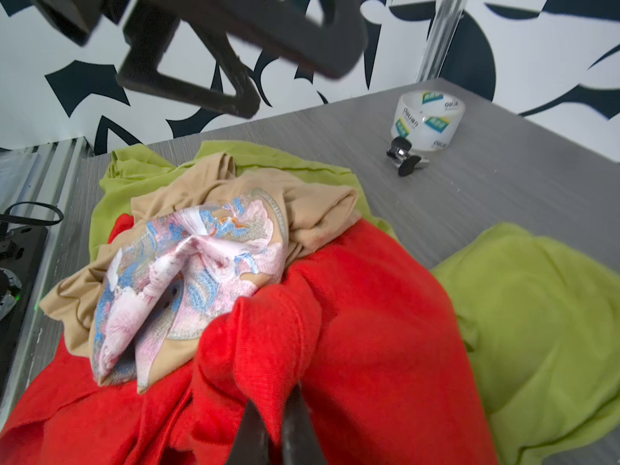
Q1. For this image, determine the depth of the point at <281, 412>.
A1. 69 millimeters

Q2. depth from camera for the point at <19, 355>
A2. 184 millimeters

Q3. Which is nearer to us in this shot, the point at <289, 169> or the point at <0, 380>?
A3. the point at <0, 380>

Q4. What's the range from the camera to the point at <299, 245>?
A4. 174 millimeters

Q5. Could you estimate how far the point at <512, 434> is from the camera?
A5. 155 millimeters

